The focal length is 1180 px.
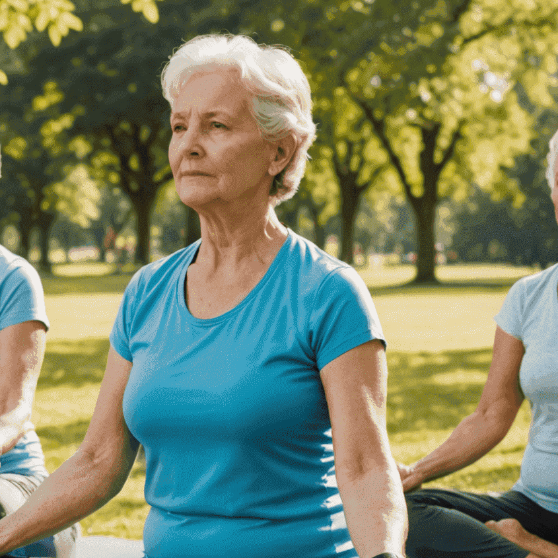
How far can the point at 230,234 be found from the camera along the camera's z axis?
11.6 ft

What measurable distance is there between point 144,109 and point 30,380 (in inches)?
1289

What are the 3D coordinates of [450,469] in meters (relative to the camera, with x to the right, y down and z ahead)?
(0.78, 0.86, 5.37)

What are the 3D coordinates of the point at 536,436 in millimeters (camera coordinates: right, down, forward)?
(1169, 720, 5436)

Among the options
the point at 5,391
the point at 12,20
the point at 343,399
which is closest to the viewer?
the point at 343,399

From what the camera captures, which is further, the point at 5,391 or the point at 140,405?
the point at 5,391

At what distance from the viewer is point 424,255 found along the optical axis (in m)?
41.9

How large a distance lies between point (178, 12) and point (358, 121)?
6.64m

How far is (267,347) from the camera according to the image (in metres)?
3.28

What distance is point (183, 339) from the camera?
3.42m

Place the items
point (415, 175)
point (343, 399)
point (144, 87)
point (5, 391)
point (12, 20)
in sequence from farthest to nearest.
point (415, 175) > point (144, 87) > point (12, 20) > point (5, 391) > point (343, 399)

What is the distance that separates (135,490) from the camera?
8.01 meters

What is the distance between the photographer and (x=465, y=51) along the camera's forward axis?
29.5 m

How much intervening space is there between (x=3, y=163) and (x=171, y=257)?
132ft

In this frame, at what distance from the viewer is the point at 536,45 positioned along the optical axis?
32.2 metres

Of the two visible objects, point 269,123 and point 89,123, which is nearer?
point 269,123

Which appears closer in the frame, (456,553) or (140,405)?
(140,405)

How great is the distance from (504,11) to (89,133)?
46.8ft

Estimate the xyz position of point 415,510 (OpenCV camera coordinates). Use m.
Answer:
(0.62, 1.06, 5.39)

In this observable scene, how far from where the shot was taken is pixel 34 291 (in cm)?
521

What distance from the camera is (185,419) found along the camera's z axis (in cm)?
330

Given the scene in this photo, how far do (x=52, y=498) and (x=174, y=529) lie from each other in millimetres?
377

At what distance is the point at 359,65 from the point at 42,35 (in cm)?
1805
